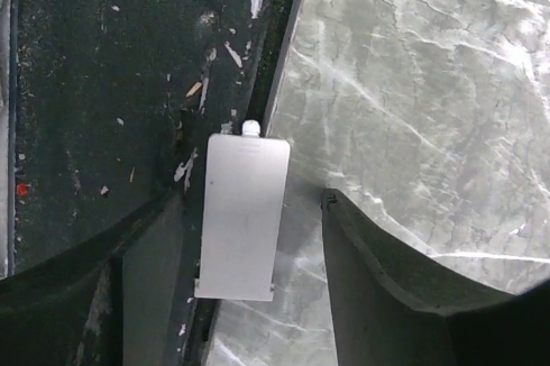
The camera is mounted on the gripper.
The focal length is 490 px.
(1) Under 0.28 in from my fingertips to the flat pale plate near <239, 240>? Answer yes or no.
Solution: No
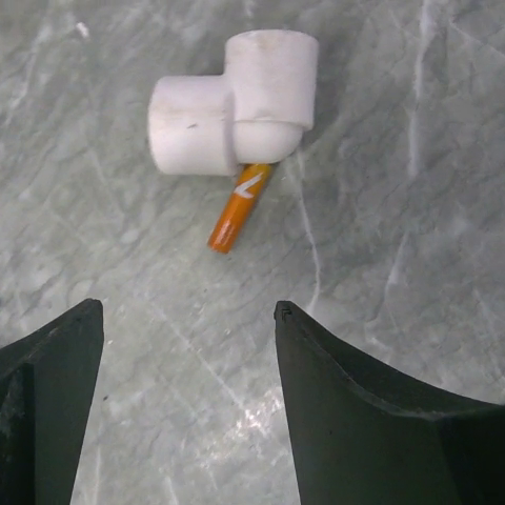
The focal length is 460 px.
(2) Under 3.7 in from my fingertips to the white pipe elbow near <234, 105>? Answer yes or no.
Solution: Yes
